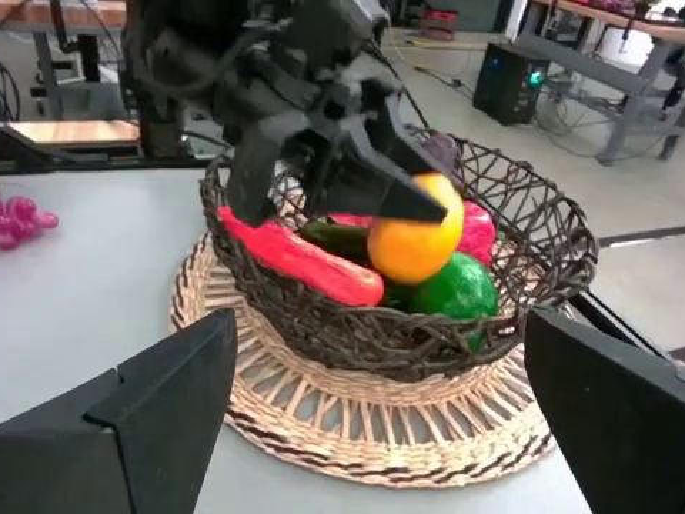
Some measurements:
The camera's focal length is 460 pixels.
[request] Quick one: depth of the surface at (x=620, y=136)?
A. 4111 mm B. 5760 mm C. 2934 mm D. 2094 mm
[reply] C
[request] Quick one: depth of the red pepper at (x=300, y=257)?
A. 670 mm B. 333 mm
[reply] B
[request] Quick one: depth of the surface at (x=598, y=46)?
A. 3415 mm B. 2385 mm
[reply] A
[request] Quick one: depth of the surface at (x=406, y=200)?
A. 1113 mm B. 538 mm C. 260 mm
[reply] C
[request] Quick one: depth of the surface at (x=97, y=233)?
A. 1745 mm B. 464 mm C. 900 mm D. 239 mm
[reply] B
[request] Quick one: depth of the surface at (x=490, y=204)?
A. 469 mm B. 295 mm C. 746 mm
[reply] A
